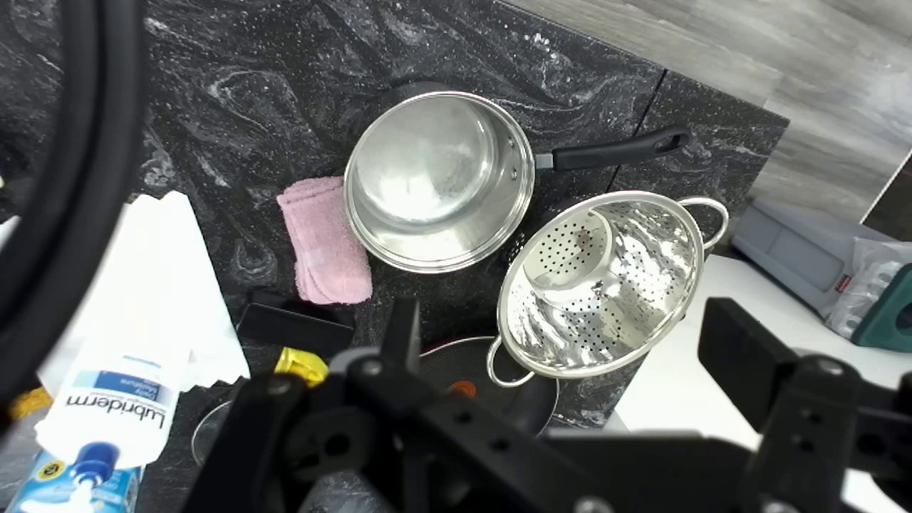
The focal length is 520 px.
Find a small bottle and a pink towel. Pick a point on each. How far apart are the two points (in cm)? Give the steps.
Small bottle: at (117, 402), depth: about 47.6 cm
Pink towel: at (328, 241), depth: about 55.1 cm
Offset across the image: about 22.9 cm
Depth offset = 55.1 - 47.6 = 7.5 cm
Total distance = sqrt(offset across the image^2 + depth offset^2) = sqrt(22.9^2 + 7.5^2) = 24.1 cm
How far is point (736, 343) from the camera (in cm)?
13.9
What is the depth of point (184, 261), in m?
0.55
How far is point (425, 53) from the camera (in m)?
0.51
